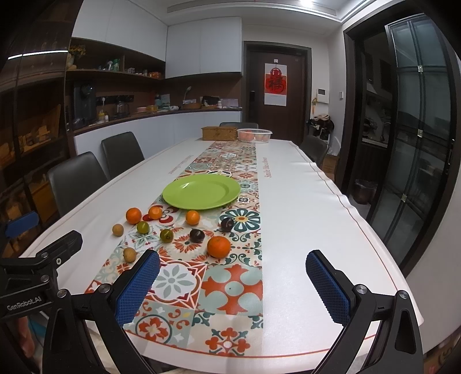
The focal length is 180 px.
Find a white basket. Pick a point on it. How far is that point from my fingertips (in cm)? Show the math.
Where the fingertips would meet: pixel (234, 247), depth ≈ 12.9 cm
White basket: pixel (248, 135), depth ≈ 121.0 cm
Ahead = object depth − fingertip depth = 121.0 − 12.9 = 108.1 cm
Right of the fingertips ≈ 10.9 cm
Down from the fingertips ≈ -48.2 cm
Distance = √(ahead² + right² + down²) = √(108.1² + 10.9² + (-48.2)²) = 118.9 cm
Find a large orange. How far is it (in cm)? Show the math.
Pixel: (218, 246)
Edge pixels: (207, 247), (230, 247)
Size in the image = 230 − 207 = 23 px
True size ≈ 3.9 cm
Distance = focal length × true size / size in the image = 180 × 3.9 / 23 = 30.5 cm
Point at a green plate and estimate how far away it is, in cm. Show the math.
Pixel: (200, 191)
Edge pixels: (162, 193), (240, 190)
Size in the image = √((240 − 162)² + (193 − 190)²) = 78 px
True size ≈ 21.7 cm
Distance = focal length × true size / size in the image = 180 × 21.7 / 78 = 50.1 cm
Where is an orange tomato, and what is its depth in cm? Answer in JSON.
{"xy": [192, 217], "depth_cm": 36.7}
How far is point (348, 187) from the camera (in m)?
1.934
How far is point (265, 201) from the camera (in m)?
0.475
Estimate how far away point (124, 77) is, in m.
1.322
